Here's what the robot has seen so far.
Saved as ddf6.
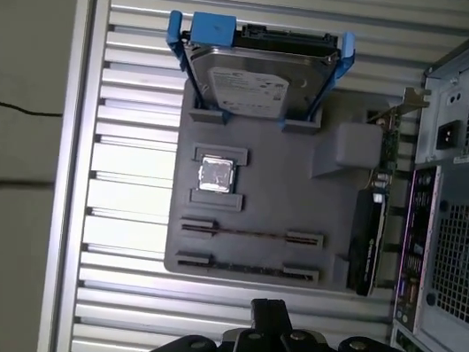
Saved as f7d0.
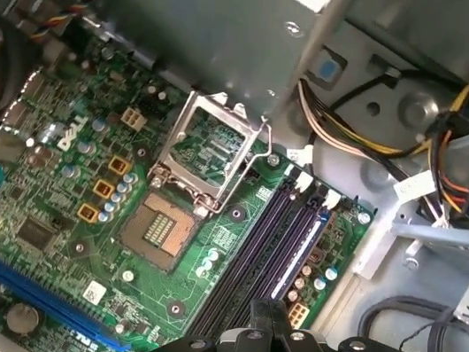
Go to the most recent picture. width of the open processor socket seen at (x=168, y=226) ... 41 millimetres
